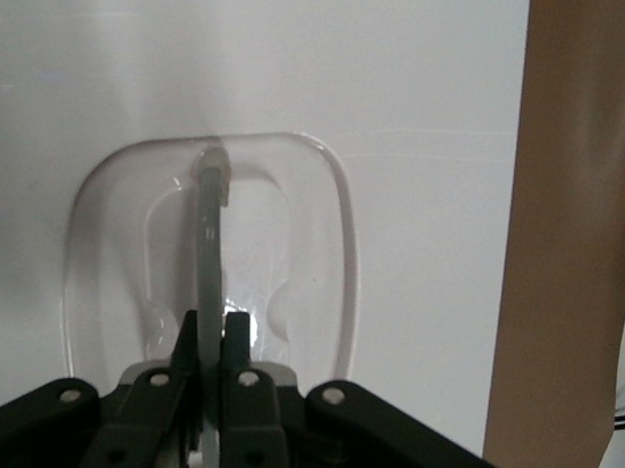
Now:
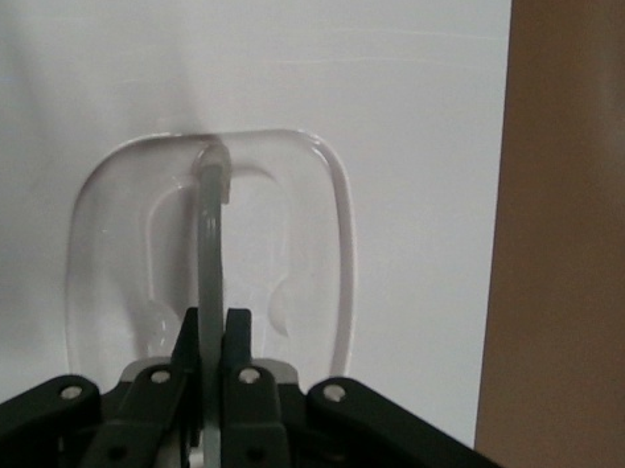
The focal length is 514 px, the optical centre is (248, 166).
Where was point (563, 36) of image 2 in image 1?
[549, 83]
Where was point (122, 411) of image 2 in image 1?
on the gripper
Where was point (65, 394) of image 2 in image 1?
on the gripper
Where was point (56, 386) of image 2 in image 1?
on the gripper
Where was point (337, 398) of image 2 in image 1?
on the gripper
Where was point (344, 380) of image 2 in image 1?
on the gripper
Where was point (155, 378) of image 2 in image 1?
on the gripper
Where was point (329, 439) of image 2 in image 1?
on the gripper
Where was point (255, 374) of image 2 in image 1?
on the gripper
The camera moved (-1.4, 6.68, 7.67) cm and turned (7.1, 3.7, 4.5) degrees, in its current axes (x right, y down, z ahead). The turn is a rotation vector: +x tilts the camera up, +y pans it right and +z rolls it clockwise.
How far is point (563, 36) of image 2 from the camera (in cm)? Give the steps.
Same point in image 1: (549, 83)
Lens distortion: small
With the camera's turn undone = (549, 83) rotated by (-7.1, -3.7, -4.5) degrees = (498, 128)
Disparity in y = 128 − 36 = 92 px
Pixels from centre = 128 − 166 = -38 px
Depth = (focal length × move down − pixels from centre × move ahead) / disparity = (514 × 6.68 − (-38) × 7.67) / 92 = (3433.52 − (-291.46)) / 92 = 3724.98 / 92 = 40.5 cm
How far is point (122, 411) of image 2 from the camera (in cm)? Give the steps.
Same point in image 1: it moves with the camera, so can't triangulate
Depth by eye ≈ 10.3 cm
